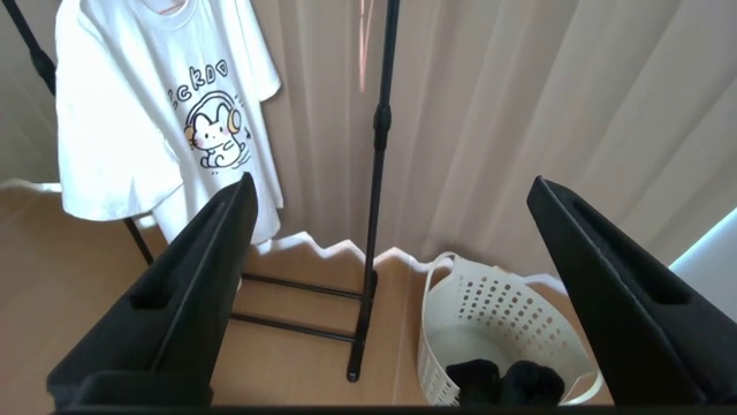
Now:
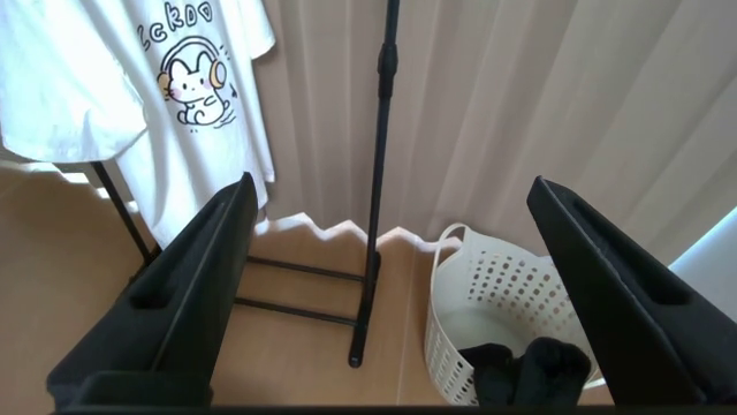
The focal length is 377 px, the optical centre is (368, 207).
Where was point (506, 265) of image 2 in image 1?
[493, 288]
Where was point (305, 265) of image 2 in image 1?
[307, 283]
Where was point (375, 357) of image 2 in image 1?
[372, 372]
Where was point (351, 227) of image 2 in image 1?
[350, 246]
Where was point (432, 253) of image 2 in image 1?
[425, 273]
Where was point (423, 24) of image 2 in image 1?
[418, 72]
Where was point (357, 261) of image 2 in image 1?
[355, 279]
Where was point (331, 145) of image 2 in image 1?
[332, 174]
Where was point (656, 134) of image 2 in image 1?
[630, 172]
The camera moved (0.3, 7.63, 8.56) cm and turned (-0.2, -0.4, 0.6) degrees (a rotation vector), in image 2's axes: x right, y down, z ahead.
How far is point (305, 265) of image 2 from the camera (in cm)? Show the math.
Same point in image 1: (307, 283)
Lens distortion: small
With the camera's turn undone = (307, 283) rotated by (0.2, 0.4, -0.6) degrees = (311, 282)
Disparity in y = 282 − 265 = 17 px
Pixels from centre = 282 − 207 = 75 px
Depth = (focal length × move down − pixels from centre × move ahead) ÷ disparity = (377 × 7.63 − 75 × 8.56) ÷ 17 = (2876.51 − 642) ÷ 17 = 2234.51 ÷ 17 = 131.4 cm
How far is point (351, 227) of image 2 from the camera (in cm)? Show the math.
Same point in image 1: (350, 246)
Lens distortion: small
With the camera's turn undone = (350, 246) rotated by (0.2, 0.4, -0.6) degrees = (353, 245)
Disparity in y = 245 − 227 = 18 px
Pixels from centre = 245 − 207 = 38 px
Depth = (focal length × move down − pixels from centre × move ahead) ÷ disparity = (377 × 7.63 − 38 × 8.56) ÷ 18 = (2876.51 − 325.28) ÷ 18 = 2551.23 ÷ 18 = 141.7 cm
